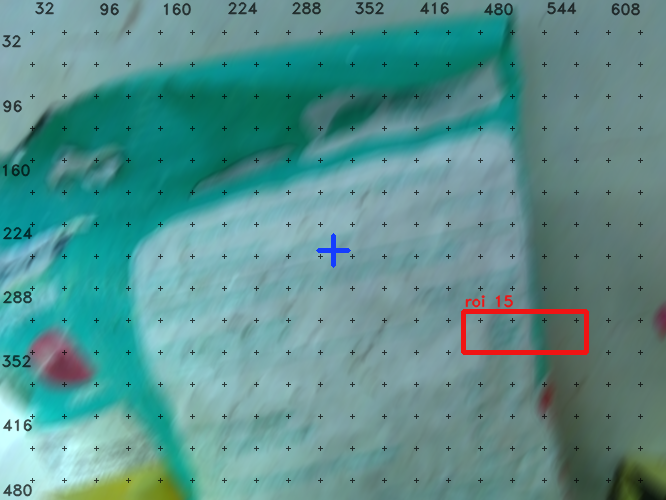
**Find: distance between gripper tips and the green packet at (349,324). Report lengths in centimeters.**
4.3 centimetres

